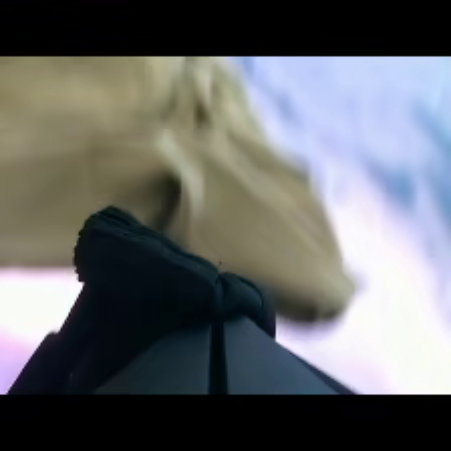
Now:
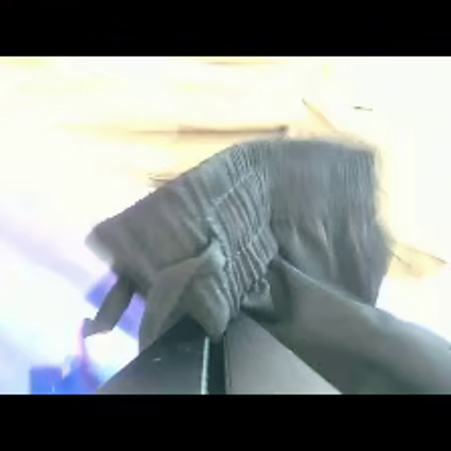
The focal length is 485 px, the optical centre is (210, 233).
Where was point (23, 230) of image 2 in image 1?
out of view
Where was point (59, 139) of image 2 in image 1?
out of view
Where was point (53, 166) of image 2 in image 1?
out of view
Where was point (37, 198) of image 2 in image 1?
out of view
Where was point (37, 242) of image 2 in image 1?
out of view
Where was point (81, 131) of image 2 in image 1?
out of view
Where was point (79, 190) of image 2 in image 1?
out of view
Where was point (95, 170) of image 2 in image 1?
out of view
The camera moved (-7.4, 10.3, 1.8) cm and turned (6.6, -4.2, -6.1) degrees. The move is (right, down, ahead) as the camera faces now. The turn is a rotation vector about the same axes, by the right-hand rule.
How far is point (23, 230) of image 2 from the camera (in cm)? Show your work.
In image 1: out of view, so can't triangulate
Estimated depth ≈ 36.4 cm
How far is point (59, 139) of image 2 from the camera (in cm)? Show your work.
In image 1: out of view, so can't triangulate
Estimated depth ≈ 38.4 cm
